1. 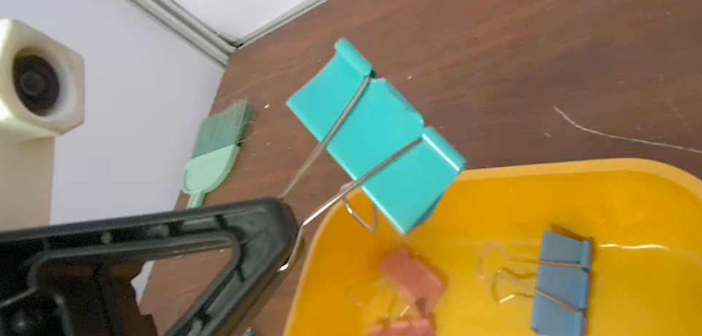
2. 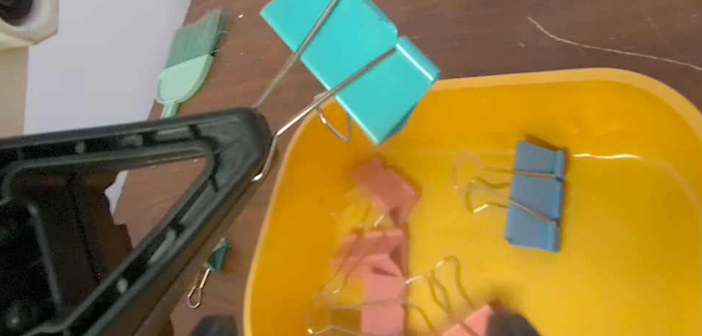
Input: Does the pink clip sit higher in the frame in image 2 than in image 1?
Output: yes
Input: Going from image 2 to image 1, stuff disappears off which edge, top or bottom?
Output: bottom
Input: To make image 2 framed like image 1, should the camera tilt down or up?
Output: up
